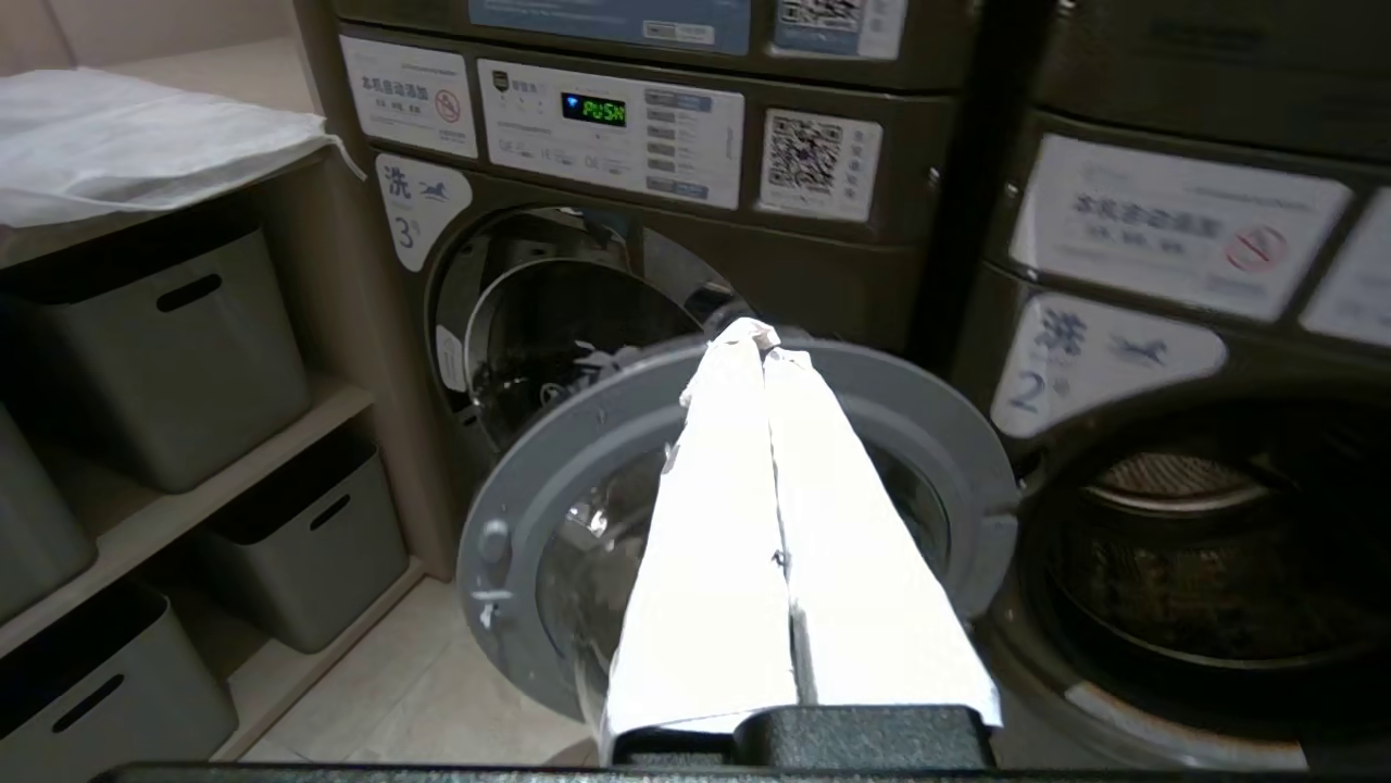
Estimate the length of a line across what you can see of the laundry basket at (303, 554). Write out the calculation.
Actual size ≈ 34.3 cm
Edges: (230, 608), (389, 493)
Size in the image = √((389 - 230)² + (608 - 493)²) = 196 px
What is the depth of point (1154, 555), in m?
1.17
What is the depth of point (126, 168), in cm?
72.9
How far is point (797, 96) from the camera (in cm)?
56.7
